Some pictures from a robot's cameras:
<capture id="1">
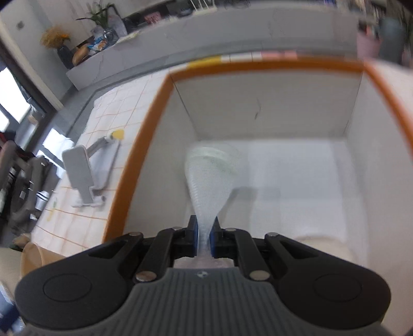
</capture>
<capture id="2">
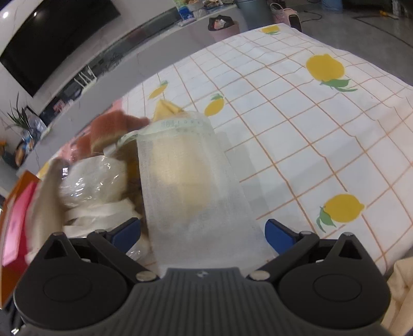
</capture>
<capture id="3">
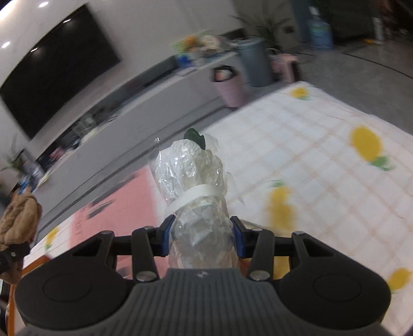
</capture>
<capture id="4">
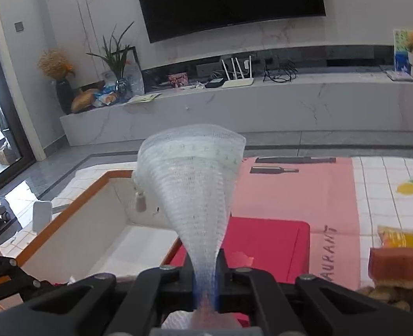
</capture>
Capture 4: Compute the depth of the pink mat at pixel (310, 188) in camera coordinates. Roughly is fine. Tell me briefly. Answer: Roughly 50 centimetres from the viewpoint.
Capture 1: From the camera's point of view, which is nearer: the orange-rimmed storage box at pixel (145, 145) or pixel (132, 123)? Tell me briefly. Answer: The orange-rimmed storage box at pixel (145, 145).
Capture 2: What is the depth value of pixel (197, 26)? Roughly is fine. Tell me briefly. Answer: Looks like 119 centimetres.
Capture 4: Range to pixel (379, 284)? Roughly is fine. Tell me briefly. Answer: Approximately 24 centimetres.
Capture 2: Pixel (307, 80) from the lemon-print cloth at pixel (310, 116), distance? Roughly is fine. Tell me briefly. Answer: About 8 centimetres, straight-line.
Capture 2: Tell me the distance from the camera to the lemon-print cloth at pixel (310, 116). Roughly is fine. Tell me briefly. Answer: 21 centimetres.
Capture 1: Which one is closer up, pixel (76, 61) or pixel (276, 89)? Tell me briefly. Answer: The closer one is pixel (276, 89).
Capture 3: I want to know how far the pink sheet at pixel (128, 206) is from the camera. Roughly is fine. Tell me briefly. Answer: Roughly 40 centimetres from the viewpoint.
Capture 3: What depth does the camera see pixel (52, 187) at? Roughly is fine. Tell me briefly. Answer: 143 centimetres from the camera.
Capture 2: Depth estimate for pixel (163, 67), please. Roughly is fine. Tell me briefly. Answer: Around 139 centimetres.
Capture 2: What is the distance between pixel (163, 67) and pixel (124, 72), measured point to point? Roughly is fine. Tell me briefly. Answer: It's about 33 centimetres.
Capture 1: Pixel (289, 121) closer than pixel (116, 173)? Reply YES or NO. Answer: YES.
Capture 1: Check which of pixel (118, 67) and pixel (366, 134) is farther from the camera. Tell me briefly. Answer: Pixel (118, 67) is the more distant one.
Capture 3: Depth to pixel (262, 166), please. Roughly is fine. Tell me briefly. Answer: 33 centimetres, roughly.
